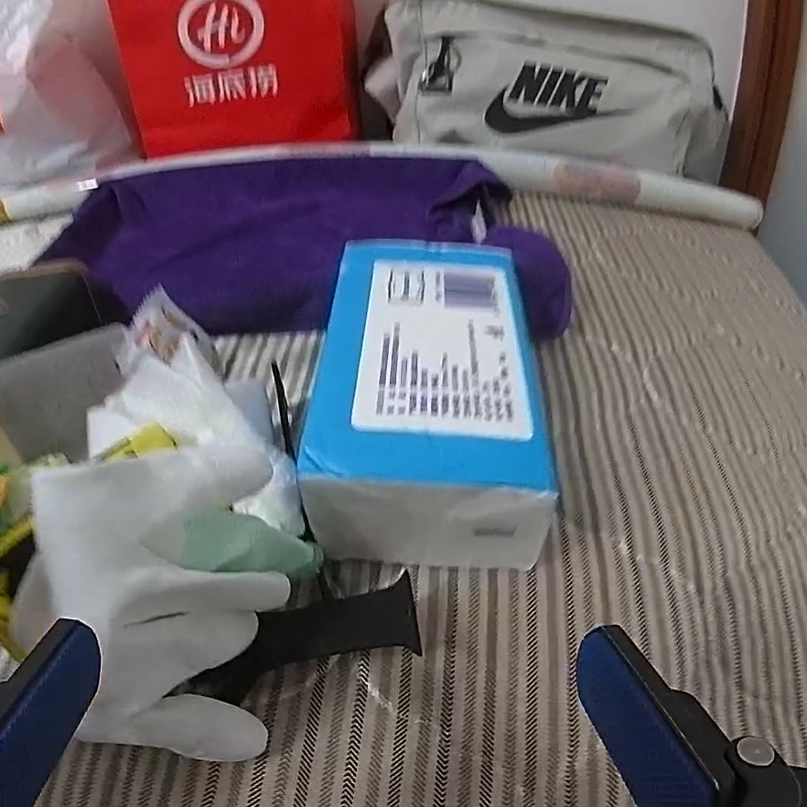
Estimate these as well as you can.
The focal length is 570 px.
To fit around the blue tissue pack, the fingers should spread 86 mm.
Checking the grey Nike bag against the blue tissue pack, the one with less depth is the blue tissue pack.
